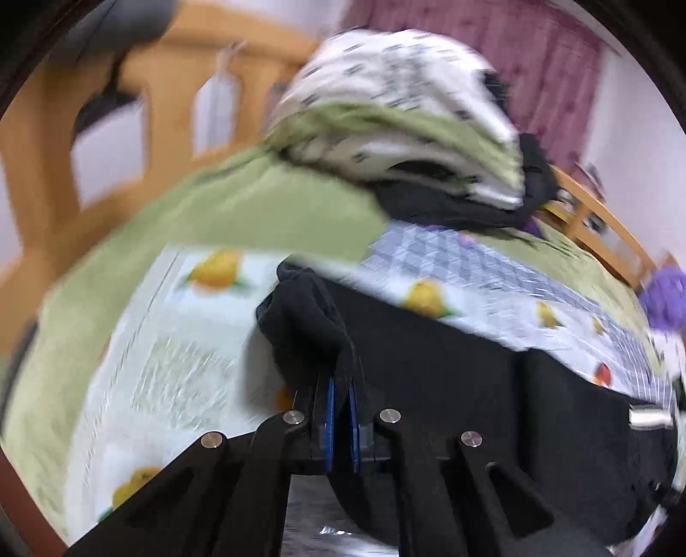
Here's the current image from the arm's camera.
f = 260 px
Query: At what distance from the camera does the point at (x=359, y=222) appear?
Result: 42.3cm
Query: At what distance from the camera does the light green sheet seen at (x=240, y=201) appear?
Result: 40.8cm
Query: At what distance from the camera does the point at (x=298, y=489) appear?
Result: 14.0cm
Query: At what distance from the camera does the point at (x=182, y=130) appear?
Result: 34.1cm
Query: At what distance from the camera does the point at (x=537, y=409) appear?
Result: 18.2cm
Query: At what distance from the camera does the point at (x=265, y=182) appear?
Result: 47.9cm
